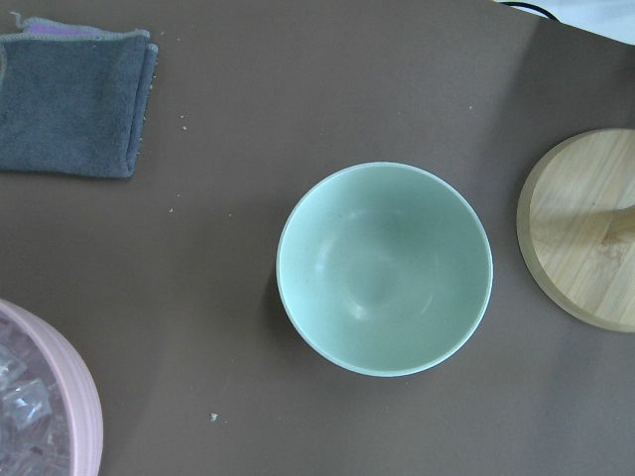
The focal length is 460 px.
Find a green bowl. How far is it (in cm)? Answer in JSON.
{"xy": [384, 270], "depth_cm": 33.5}
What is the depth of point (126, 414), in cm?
33.2
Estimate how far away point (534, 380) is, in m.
0.324
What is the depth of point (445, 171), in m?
0.354
